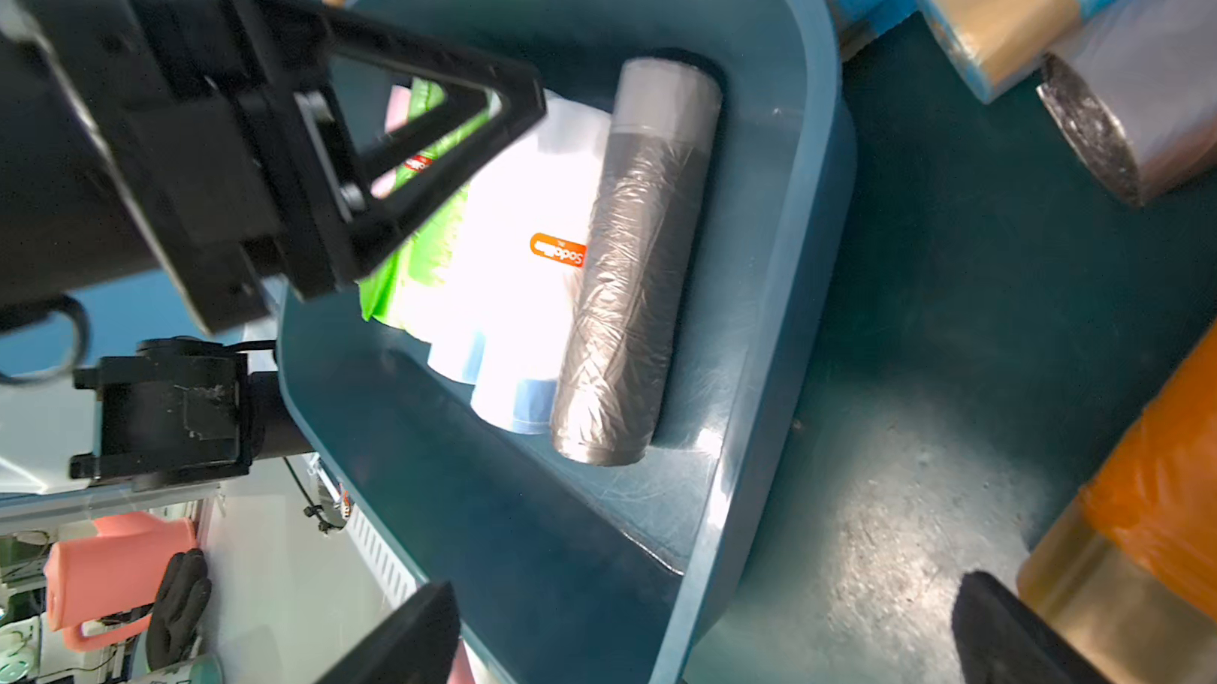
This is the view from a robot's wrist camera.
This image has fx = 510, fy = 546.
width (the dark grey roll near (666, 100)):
42mm
